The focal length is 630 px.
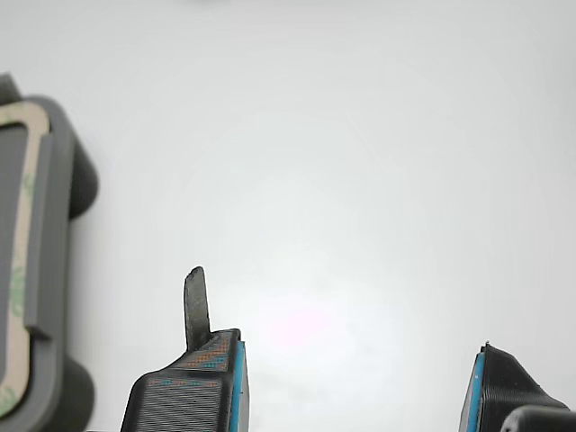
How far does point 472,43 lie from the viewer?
364 millimetres

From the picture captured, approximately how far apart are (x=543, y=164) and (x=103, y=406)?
0.877 feet

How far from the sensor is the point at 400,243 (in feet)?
1.01

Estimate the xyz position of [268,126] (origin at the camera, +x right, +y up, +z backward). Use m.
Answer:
(-0.016, 0.057, -0.338)

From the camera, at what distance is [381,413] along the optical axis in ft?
0.89

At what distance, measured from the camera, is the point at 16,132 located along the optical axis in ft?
0.91

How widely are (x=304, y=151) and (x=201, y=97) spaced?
7.2 centimetres

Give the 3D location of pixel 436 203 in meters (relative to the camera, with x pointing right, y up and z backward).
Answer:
(0.071, 0.014, -0.316)

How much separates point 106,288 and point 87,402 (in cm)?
6.2

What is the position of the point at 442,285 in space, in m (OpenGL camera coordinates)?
(0.070, -0.027, -0.297)

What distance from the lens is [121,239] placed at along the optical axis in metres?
0.31

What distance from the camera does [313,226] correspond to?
0.31 meters

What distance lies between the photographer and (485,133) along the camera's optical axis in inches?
13.15

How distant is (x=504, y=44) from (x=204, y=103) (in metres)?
0.19

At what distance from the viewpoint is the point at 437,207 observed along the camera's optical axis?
1.033ft

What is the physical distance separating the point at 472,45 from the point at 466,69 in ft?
0.07

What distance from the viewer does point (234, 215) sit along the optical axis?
0.32 metres

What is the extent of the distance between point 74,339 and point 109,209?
0.07 m
